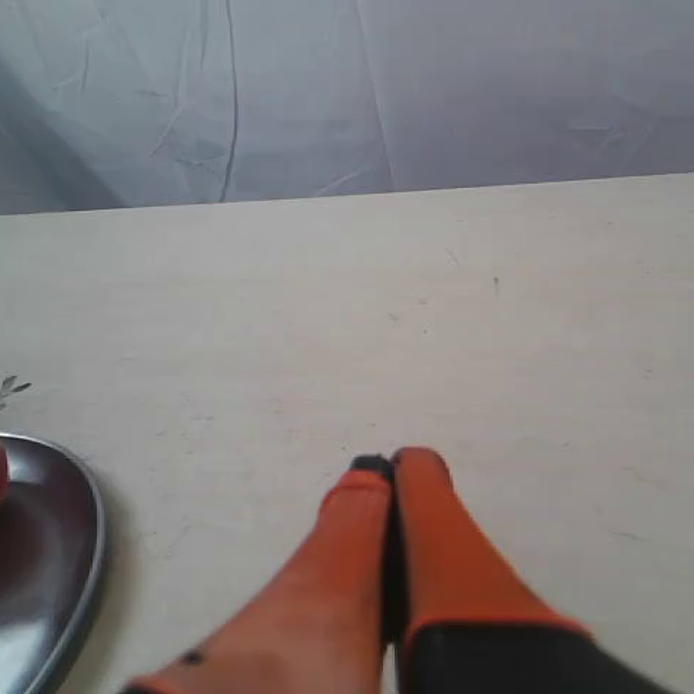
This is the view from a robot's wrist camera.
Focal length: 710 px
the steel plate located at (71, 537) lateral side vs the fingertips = Left.
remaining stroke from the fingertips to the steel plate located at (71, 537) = 21 cm.
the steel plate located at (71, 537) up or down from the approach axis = Down.
